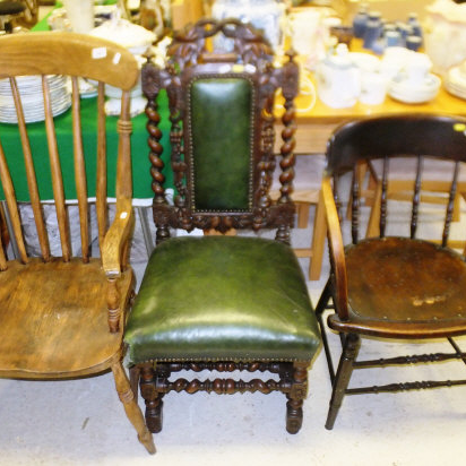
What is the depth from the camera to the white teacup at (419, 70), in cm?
178.7
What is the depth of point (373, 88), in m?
1.80
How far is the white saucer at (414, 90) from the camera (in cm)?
180.8
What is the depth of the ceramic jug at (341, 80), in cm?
177.1
